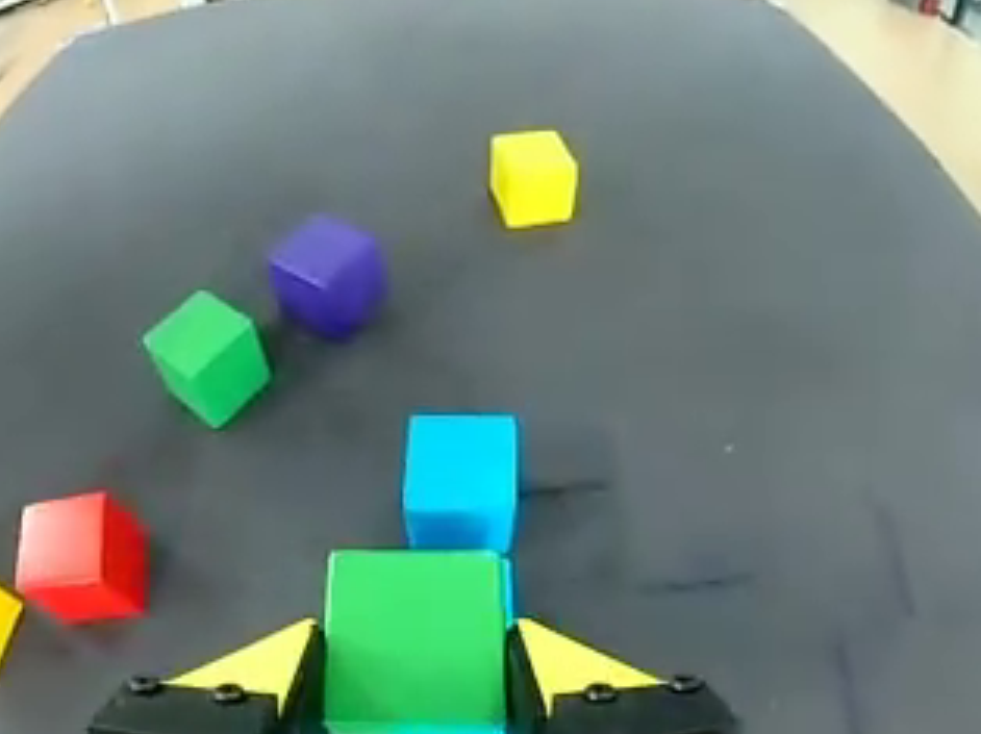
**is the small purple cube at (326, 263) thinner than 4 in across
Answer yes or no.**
Yes

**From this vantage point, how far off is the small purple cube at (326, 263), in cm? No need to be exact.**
23 cm

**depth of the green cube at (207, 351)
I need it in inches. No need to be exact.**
8 in

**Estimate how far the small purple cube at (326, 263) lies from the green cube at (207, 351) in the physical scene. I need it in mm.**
53 mm

